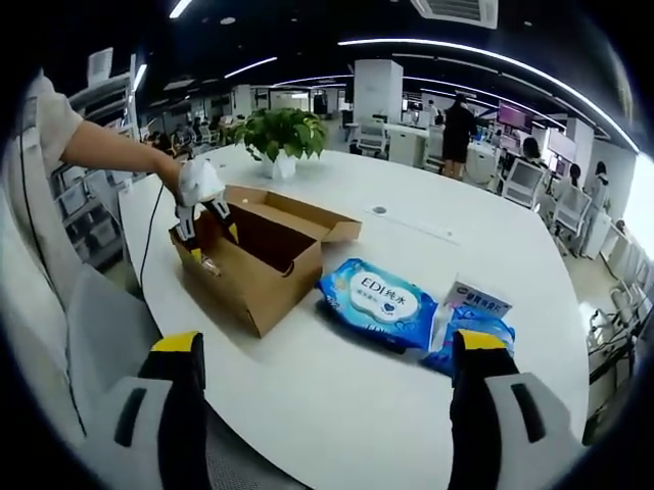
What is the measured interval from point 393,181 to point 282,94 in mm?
6316

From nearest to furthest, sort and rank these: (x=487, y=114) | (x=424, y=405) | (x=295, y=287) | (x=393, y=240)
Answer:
(x=424, y=405) < (x=295, y=287) < (x=393, y=240) < (x=487, y=114)

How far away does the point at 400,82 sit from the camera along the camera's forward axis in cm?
431.1

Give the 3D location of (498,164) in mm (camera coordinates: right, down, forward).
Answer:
(2305, -1036, 2089)

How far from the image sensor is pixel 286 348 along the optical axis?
27.4 cm

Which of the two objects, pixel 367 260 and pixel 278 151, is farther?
pixel 278 151

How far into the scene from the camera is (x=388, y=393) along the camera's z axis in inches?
8.49

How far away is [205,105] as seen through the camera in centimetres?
463.3

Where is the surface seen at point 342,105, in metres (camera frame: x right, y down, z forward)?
(0.433, -3.834, 5.197)

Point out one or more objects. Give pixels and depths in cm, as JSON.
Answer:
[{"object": "small white carton", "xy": [478, 302], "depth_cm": 27.5}, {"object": "open cardboard shoe box", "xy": [255, 278], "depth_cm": 38.5}, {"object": "white table", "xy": [409, 407], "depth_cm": 19.5}, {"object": "potted plant", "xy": [278, 133], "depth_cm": 68.6}]

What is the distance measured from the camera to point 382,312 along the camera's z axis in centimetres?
28.1

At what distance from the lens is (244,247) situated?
1.506 feet

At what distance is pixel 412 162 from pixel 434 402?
125.34 inches

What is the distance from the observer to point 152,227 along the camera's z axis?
549mm

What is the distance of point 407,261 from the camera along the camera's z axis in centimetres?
42.7

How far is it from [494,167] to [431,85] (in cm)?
429.4

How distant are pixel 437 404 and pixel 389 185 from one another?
2.421ft

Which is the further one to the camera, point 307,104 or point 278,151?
point 307,104
